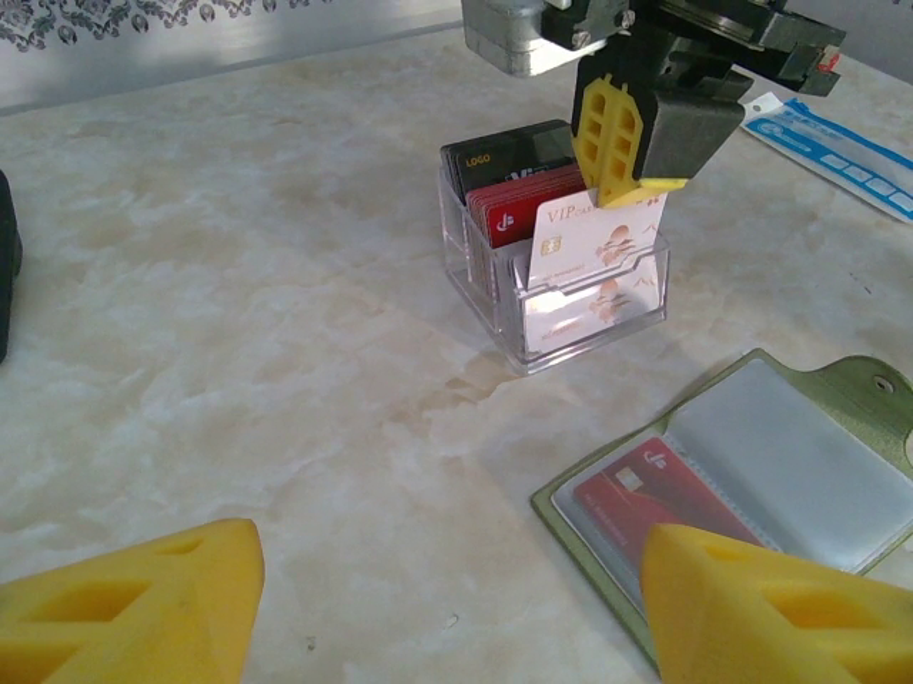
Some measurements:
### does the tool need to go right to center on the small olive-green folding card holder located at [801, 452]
yes

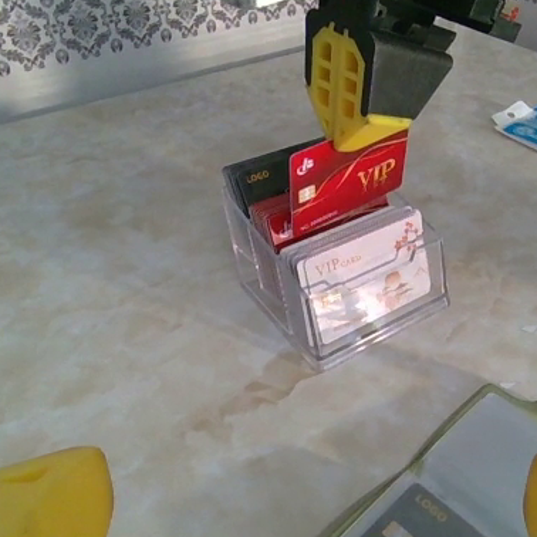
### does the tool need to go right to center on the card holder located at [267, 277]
no

